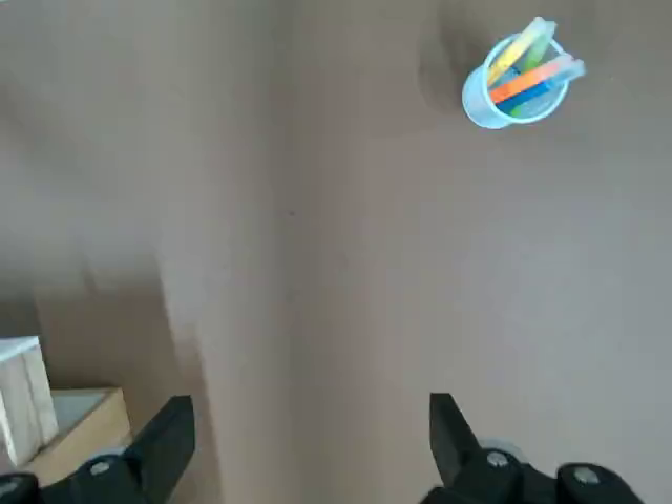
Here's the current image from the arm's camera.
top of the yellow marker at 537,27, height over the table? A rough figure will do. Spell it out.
One hundred twenty-one millimetres.
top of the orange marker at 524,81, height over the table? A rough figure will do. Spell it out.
One hundred sixteen millimetres.
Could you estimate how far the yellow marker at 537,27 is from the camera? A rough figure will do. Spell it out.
Three hundred ninety-seven millimetres.
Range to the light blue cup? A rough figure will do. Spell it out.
Four hundred eighty-five millimetres.
